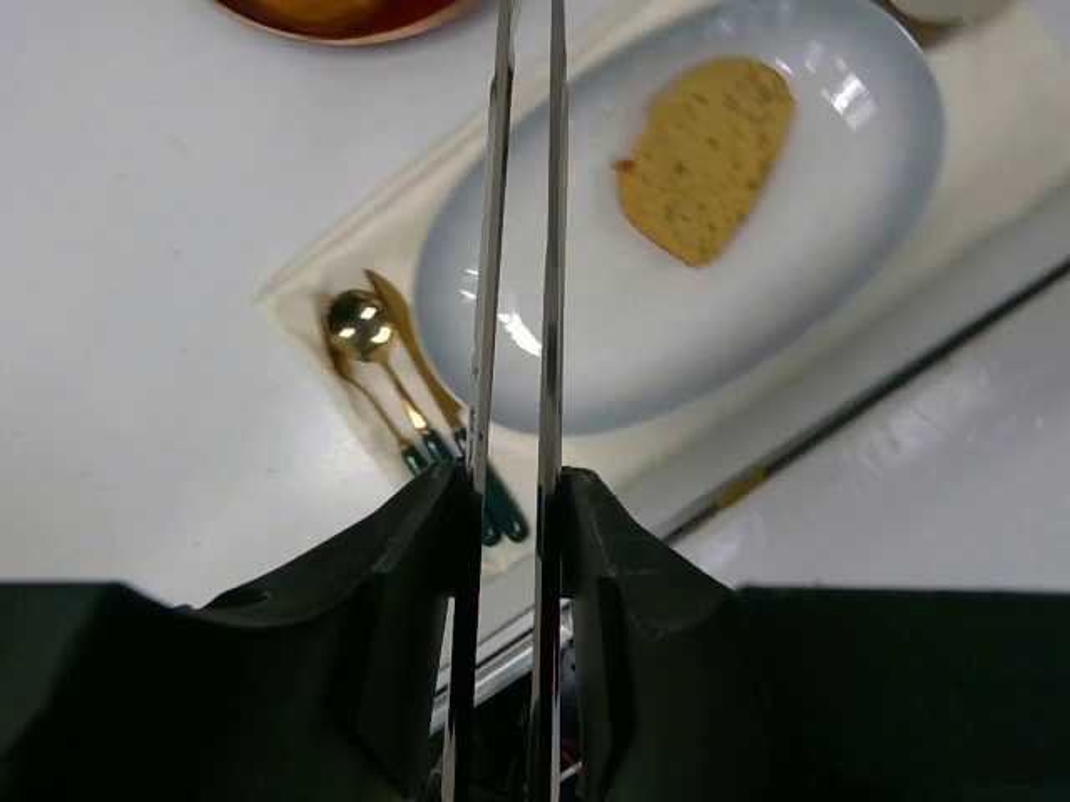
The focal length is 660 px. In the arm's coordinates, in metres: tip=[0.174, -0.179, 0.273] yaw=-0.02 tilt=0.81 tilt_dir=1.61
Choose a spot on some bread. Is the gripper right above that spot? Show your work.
Bread: at (692, 176)
Going straight down, the gripper lands at: (555, 405)
Offset right in the picture ≈ 0.076 m
Offset up in the picture ≈ 0.130 m
Picture right, in the arm's axes = (cos(yaw), sin(yaw)) = (cos(-0.02), sin(-0.02)) = (1.000, -0.020)
Picture up, in the arm's axes = (-sin(yaw), cos(yaw)) = (0.020, 1.000)
Move = offset right · picture right + offset up · picture up = 0.076 · (1.000, -0.020) + 0.130 · (0.020, 1.000) = (0.079, 0.128) m
Goal = tip + move = (0.174, -0.179) + (0.079, 0.128) = (0.253, -0.051) m
Distance to move = √(0.079² + 0.128²) = 0.150 m
Lined up (within 0.02 m)? 0.150 ≥ 0.02, so no
